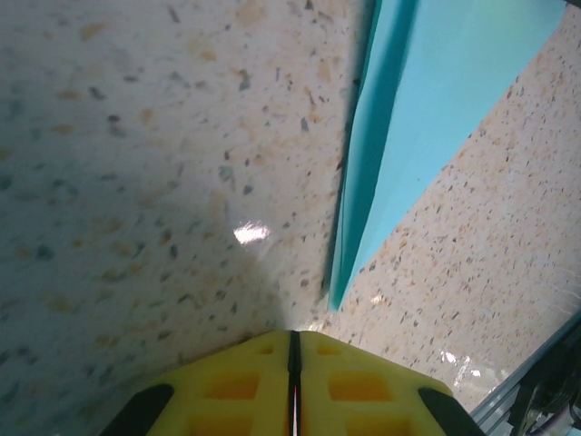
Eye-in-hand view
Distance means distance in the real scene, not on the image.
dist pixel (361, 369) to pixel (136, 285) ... 0.047 m
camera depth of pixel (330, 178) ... 0.087 m
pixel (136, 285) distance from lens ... 0.066 m
